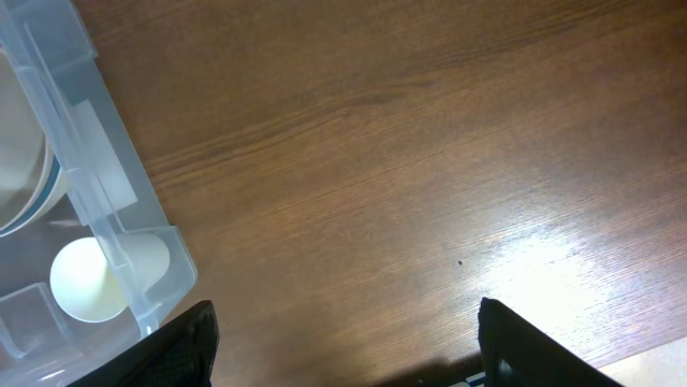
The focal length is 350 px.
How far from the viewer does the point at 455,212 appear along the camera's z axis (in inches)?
15.49

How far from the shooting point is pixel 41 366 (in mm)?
407

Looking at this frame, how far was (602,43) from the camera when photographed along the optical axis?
1.252 feet

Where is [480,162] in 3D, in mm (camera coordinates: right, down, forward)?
(157, -33, 390)

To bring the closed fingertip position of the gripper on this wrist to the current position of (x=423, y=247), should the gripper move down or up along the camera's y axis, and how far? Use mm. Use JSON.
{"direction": "down", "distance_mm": 28}

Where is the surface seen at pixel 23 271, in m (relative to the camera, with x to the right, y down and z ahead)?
(-0.368, 0.091, 0.400)

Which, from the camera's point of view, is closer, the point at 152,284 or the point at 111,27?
the point at 152,284

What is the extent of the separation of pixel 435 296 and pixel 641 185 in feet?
0.868

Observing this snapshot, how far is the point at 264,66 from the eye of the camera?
1.264 ft

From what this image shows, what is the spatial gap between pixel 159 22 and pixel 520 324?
0.446 m

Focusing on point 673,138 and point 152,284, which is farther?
point 673,138

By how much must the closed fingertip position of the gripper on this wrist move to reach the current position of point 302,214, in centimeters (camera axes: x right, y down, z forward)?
(-4.3, -1.0, 30.0)

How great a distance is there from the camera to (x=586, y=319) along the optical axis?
400 mm

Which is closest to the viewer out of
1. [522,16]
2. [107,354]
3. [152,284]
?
[152,284]

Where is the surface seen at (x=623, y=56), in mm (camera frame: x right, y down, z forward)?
(313, -151, 382)

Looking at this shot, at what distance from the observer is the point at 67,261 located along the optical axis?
0.295 metres

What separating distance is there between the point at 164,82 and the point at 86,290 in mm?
228

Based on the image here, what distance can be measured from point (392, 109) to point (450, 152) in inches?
3.18

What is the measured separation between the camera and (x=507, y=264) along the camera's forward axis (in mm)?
397

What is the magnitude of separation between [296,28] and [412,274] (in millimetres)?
304

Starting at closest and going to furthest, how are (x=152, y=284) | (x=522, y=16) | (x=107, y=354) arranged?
(x=152, y=284) → (x=522, y=16) → (x=107, y=354)

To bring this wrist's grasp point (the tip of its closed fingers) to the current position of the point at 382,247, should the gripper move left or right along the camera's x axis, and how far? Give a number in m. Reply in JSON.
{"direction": "right", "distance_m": 0.048}

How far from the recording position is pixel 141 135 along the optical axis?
0.390 m

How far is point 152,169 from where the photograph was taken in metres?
0.393

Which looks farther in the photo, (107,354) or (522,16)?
(107,354)

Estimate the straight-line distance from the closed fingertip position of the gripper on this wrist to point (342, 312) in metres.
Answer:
0.323

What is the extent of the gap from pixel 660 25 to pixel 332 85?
1.203 feet
